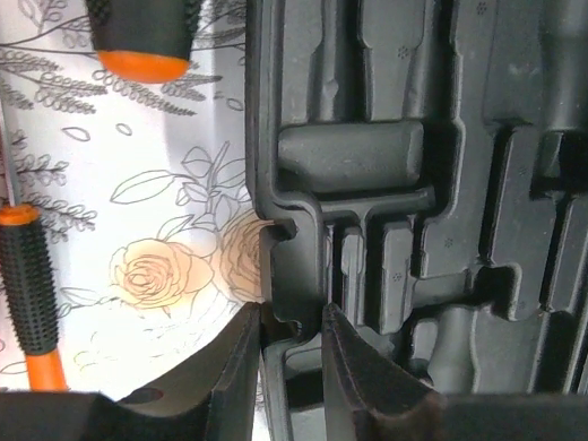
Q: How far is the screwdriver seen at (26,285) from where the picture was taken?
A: 5.0 inches
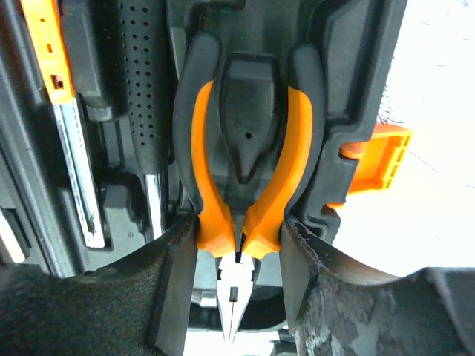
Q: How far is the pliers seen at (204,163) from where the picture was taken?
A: 4.8 inches
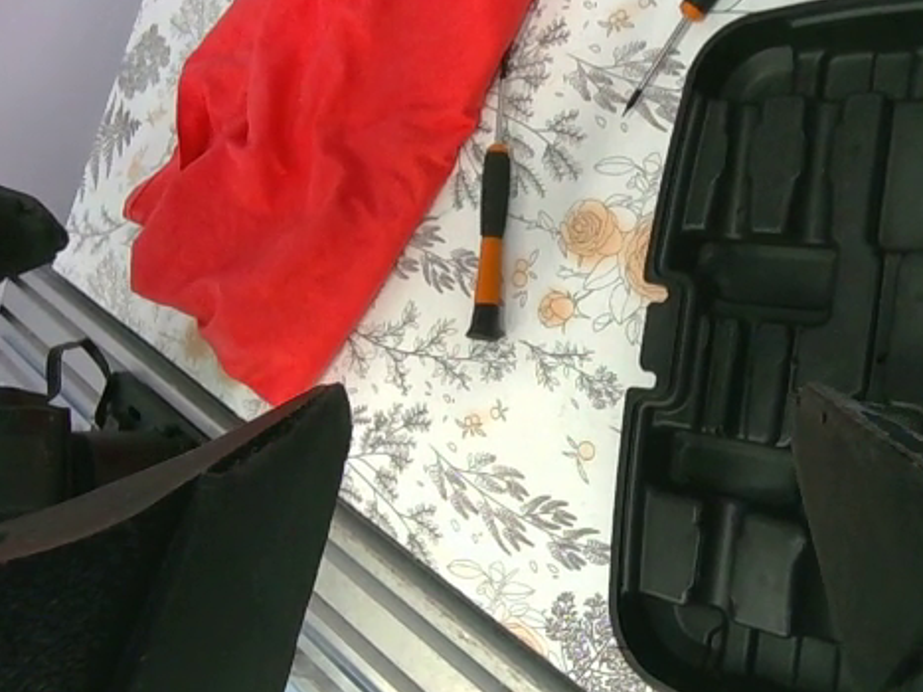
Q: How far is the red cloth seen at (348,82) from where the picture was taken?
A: 16.0 inches
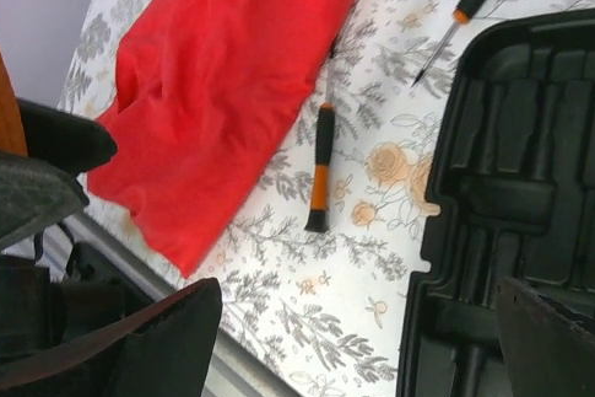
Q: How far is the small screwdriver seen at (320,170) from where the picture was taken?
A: 13.7 inches
